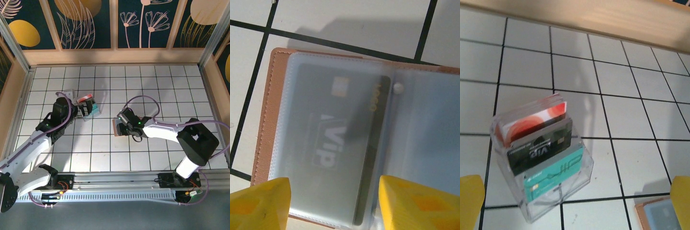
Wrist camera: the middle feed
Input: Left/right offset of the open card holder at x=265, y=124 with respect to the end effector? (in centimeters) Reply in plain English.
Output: Relative to the jaws, the side-to-side position of the open card holder at x=265, y=124 is 4.3 centimeters to the left.
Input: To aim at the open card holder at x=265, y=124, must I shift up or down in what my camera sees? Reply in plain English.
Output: Seen from the hand camera, aiming at the open card holder at x=265, y=124 calls for a shift up.
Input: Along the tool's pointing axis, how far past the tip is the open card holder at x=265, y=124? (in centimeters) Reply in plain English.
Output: The along-axis distance from the fingertips to the open card holder at x=265, y=124 works out to 3.7 centimeters.
